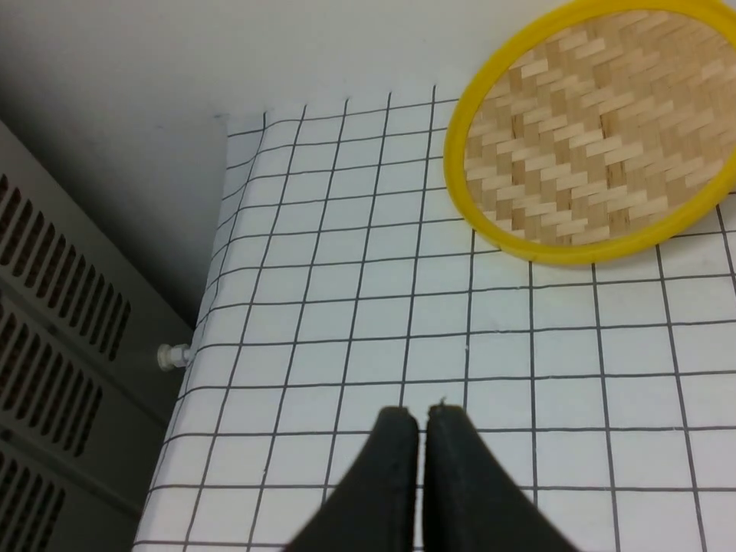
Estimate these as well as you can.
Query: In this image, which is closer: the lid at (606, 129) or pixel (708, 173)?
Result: Pixel (708, 173) is nearer.
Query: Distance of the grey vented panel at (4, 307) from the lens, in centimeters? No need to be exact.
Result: Looks like 63 cm.
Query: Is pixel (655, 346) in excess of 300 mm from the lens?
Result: Yes
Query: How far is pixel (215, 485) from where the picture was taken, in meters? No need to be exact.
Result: 0.51 m or so.
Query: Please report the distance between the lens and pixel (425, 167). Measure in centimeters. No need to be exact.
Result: Estimated at 66 cm.
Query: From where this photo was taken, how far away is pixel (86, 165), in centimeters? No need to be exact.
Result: Estimated at 86 cm.
